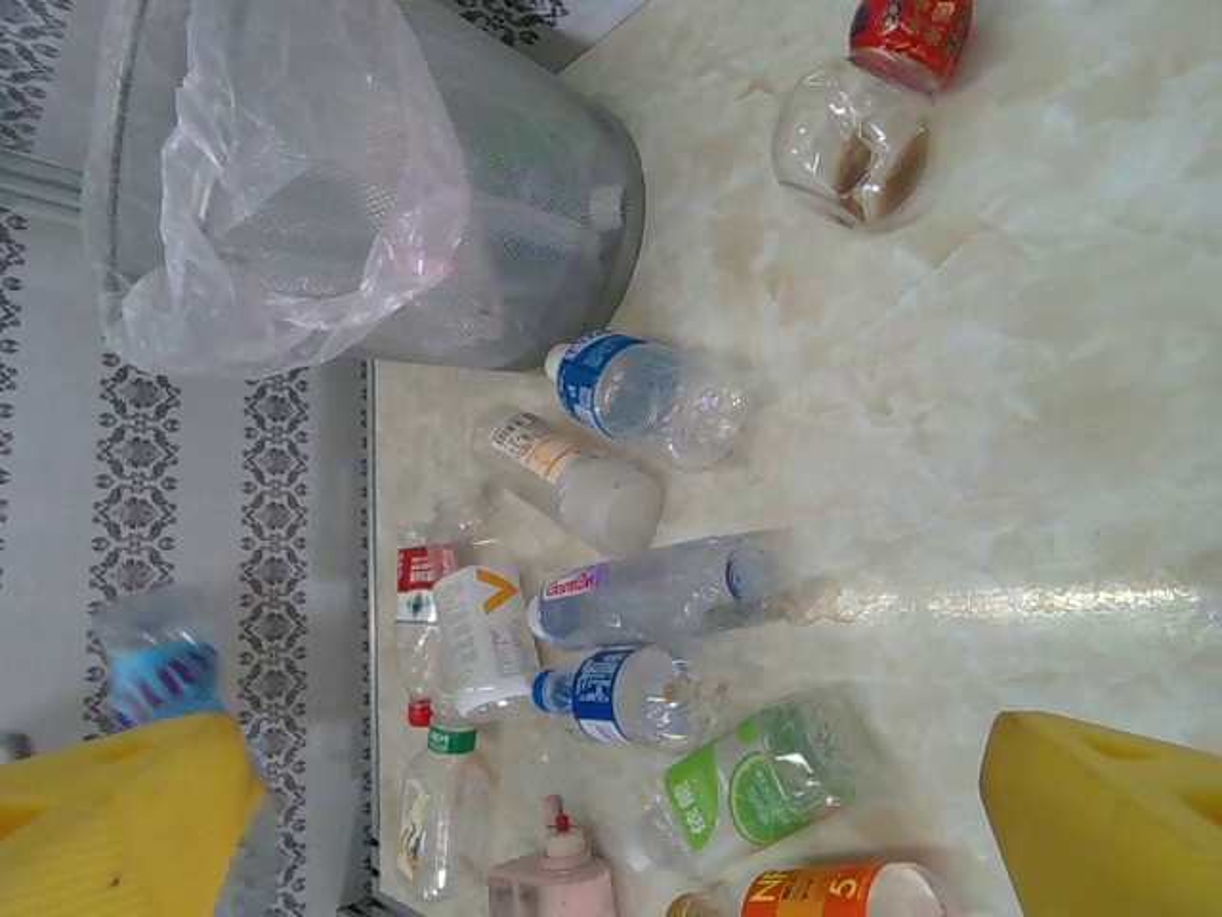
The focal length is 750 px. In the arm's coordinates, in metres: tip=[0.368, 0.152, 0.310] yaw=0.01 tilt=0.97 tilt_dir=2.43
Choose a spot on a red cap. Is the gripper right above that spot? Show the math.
Red cap: at (923, 33)
Spot straight below the gripper: (1170, 622)
Offset right in the image: about -0.060 m
Offset up in the image: about 0.262 m
Image right, in the arm's axes = (cos(yaw), sin(yaw)) = (cos(0.01), sin(0.01)) = (1.000, 0.010)
Image up, in the arm's axes = (-sin(yaw), cos(yaw)) = (-0.010, 1.000)
Move = offset right * image right + offset up * image up = -0.060 * (1.000, 0.010) + 0.262 * (-0.010, 1.000) = (-0.063, 0.261) m
New position = tip + move = (0.368, 0.152) + (-0.063, 0.261) = (0.305, 0.413) m
Length of the move = sqrt((-0.063)^2 + 0.261^2) = 0.268 m
Lined up (within 0.02 m)? 0.268 >= 0.02, so no
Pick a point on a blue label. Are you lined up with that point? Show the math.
Blue label: at (579, 373)
Spot straight below the gripper: (1170, 622)
Offset right in the image: about -0.278 m
Offset up in the image: about 0.142 m
Image right, in the arm's axes = (cos(yaw), sin(yaw)) = (cos(0.01), sin(0.01)) = (1.000, 0.010)
Image up, in the arm's axes = (-sin(yaw), cos(yaw)) = (-0.010, 1.000)
Move = offset right * image right + offset up * image up = -0.278 * (1.000, 0.010) + 0.142 * (-0.010, 1.000) = (-0.279, 0.139) m
New position = tip + move = (0.368, 0.152) + (-0.279, 0.139) = (0.089, 0.291) m
Length of the move = sqrt((-0.279)^2 + 0.139^2) = 0.312 m
Lined up (within 0.02 m)? 0.312 >= 0.02, so no
